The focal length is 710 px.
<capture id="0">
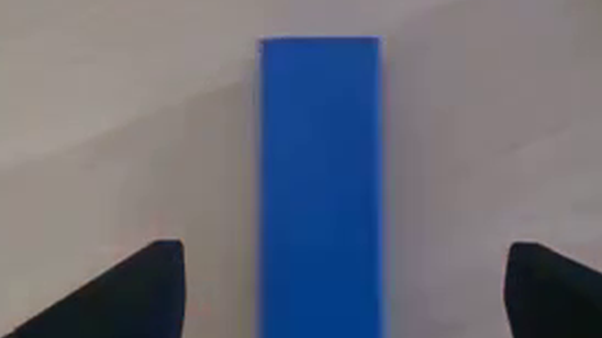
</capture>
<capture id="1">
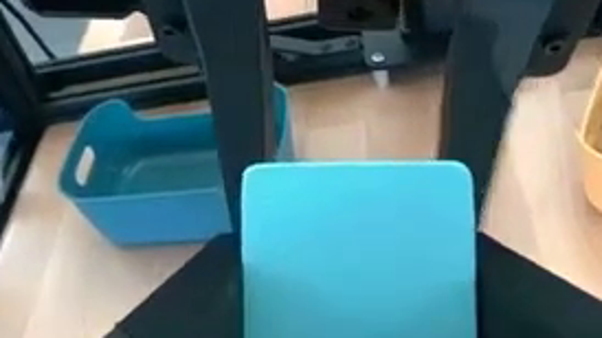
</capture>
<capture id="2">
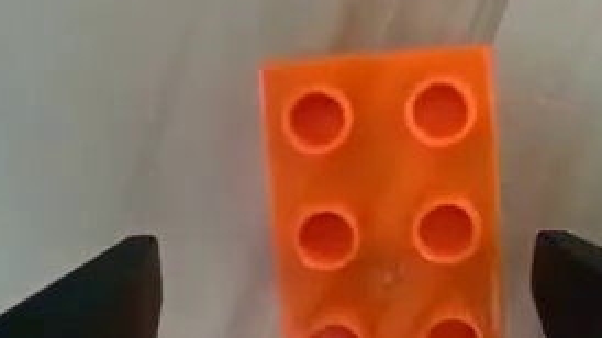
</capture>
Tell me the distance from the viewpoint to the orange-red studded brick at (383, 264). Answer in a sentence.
I'd estimate 9.8 cm.
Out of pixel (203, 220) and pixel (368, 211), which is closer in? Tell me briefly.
Looks like pixel (368, 211).
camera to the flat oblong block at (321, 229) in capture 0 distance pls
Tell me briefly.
Roughly 12.6 cm from the viewpoint.
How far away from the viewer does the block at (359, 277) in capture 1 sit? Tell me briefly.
Looks like 9.4 cm.
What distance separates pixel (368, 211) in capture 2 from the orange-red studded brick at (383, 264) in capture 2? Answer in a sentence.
I get 0.8 cm.
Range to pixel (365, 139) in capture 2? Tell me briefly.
Roughly 9.5 cm from the viewpoint.
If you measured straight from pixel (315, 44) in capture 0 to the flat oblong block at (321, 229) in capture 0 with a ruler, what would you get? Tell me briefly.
Best guess: 3.3 cm.
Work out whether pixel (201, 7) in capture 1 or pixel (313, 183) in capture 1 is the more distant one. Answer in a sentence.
The more distant is pixel (201, 7) in capture 1.
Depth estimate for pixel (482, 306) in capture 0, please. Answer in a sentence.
It's 12.1 cm away.
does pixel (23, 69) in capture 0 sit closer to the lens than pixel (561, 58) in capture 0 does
no
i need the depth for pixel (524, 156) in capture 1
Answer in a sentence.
That's 47.2 cm.
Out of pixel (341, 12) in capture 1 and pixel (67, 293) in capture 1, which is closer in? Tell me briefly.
Pixel (341, 12) in capture 1, I think.
